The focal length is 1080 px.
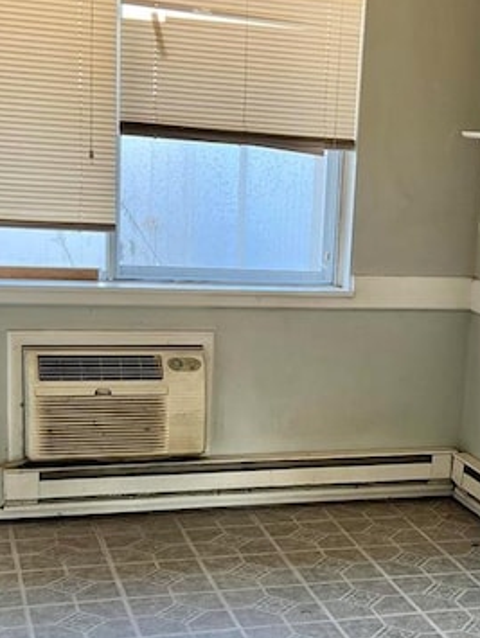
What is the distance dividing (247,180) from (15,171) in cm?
87

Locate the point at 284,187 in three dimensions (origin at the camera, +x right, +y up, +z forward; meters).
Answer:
(0.18, 0.51, 4.27)

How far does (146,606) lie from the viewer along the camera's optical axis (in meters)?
3.34

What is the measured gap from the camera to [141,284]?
411cm

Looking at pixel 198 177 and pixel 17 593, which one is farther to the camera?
pixel 198 177

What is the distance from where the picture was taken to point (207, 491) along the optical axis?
13.7 feet

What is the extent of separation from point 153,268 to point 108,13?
0.92 meters

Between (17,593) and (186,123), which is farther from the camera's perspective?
(186,123)

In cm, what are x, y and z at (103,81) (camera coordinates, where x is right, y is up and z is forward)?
(-48, 84, 396)

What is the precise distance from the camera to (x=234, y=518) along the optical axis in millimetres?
4147

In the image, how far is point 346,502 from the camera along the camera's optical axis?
4.36m

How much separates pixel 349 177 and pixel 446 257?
531mm

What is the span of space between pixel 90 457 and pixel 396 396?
127cm

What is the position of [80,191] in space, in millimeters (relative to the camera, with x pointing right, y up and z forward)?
(-566, 453, 3989)

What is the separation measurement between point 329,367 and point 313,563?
0.91 meters

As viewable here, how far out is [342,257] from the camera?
171 inches

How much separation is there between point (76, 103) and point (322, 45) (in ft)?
3.12

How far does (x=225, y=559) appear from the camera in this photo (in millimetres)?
3732

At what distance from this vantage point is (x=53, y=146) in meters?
3.95

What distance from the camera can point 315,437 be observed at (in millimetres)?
4365
